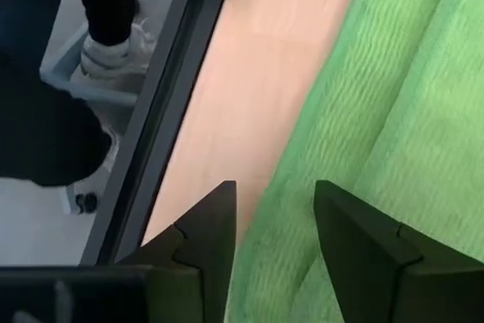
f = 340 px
How far ahead of the fingertips is the green towel at 442,127, measured along the gripper's pointing direction? Use a full sentence. -> Looking down the gripper's axis, the fingertips are behind the green towel at 442,127 by 7 mm.
How far left or right should I steer the arm to line up with the green towel at 442,127? Use a full sentence. -> The left/right displacement of the green towel at 442,127 relative to the tool tip is 51 mm right.
What vertical jog, in the end effector's frame, puts the fingertips in line with the green towel at 442,127? Use a full sentence. -> The TCP, moving up or down in the tool frame to center on the green towel at 442,127, needs to go 20 mm up.
